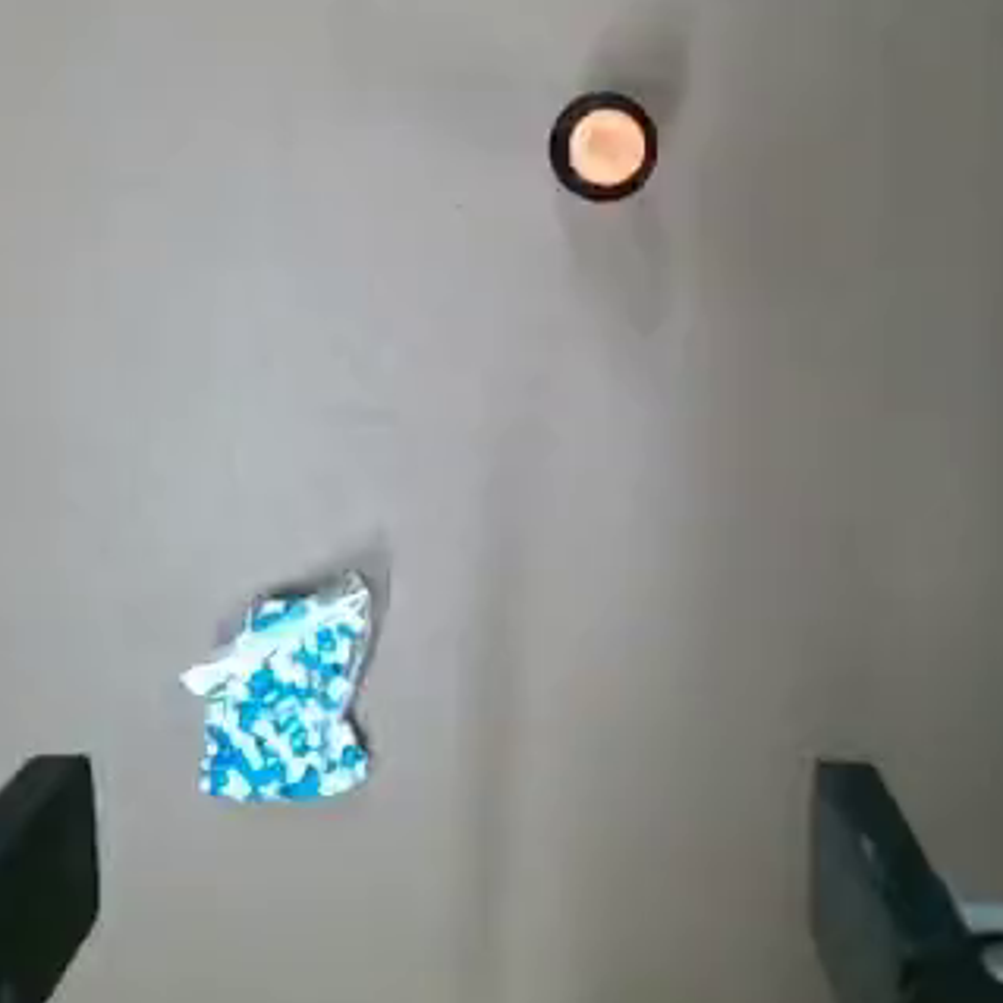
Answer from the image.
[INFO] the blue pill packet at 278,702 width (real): 9.0 cm
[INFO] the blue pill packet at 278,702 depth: 59.9 cm
